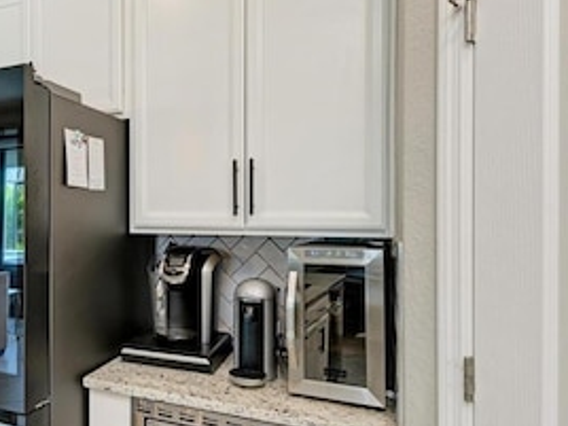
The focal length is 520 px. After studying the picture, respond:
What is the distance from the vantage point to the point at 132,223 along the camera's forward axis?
1.92m

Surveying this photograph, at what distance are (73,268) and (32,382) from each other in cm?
38

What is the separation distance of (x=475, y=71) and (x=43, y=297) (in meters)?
1.25

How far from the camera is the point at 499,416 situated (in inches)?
47.2

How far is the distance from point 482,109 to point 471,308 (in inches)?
16.4

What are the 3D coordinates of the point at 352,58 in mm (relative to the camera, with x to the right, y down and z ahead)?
(182, -480, 1734)

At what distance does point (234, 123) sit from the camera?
182 centimetres

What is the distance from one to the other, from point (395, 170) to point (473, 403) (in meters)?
0.69

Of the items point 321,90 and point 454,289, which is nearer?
point 454,289

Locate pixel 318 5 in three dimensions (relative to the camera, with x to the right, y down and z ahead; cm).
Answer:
(8, -66, 175)

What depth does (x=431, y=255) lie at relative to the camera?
4.35ft

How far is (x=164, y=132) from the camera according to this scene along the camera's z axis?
188 centimetres

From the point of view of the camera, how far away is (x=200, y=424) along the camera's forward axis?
1581mm

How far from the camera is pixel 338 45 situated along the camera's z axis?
5.72ft

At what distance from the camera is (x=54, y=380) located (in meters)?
1.48

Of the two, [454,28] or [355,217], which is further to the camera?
[355,217]

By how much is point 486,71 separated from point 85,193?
1167 mm

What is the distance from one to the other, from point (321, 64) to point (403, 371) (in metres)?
0.95

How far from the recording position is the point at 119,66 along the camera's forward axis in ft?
6.20

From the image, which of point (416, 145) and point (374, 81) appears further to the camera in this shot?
point (374, 81)

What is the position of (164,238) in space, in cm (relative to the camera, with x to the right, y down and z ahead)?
(-54, 11, 221)
